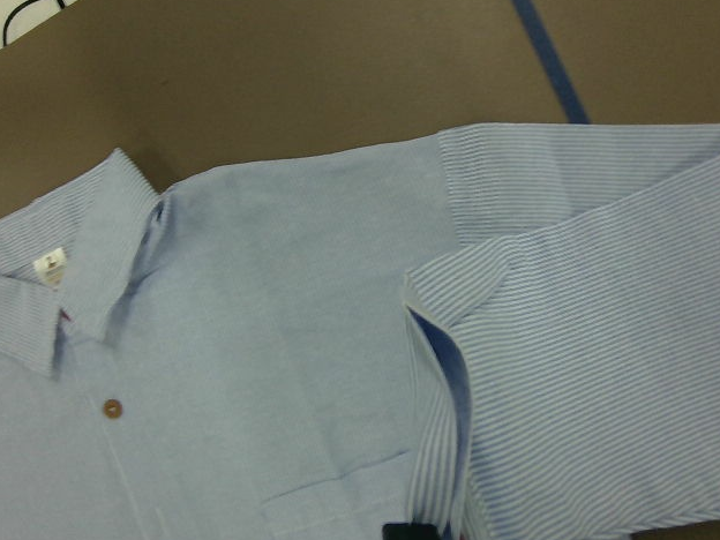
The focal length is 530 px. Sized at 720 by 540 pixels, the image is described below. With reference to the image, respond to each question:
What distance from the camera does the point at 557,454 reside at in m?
0.27

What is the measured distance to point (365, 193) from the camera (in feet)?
1.04

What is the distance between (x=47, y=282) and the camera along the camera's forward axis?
0.36 metres

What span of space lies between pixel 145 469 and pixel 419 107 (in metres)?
0.29

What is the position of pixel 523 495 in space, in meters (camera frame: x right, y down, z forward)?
(0.080, 0.110, 0.260)

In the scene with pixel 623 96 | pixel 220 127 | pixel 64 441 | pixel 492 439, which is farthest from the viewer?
pixel 64 441

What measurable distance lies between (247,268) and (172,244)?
53 millimetres

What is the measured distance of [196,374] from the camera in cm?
34.0

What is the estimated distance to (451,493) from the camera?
154mm

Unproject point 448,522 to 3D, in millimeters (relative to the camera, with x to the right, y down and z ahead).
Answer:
(26, 74, 156)

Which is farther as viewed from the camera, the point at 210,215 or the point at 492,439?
the point at 210,215

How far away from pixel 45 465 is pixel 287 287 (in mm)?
211

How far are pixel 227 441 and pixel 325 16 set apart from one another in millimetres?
268

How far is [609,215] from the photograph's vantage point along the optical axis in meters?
0.29

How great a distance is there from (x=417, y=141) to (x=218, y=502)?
0.26m

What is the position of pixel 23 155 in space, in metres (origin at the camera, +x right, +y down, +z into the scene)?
(-0.229, -0.078, 0.363)

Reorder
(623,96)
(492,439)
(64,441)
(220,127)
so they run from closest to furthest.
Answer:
(492,439), (623,96), (220,127), (64,441)

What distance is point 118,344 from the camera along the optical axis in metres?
0.35

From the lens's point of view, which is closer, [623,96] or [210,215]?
[623,96]

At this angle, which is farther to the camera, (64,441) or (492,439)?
(64,441)

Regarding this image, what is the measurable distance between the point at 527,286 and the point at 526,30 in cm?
14.4

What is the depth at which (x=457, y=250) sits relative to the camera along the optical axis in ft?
1.00

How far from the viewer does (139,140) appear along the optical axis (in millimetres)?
346
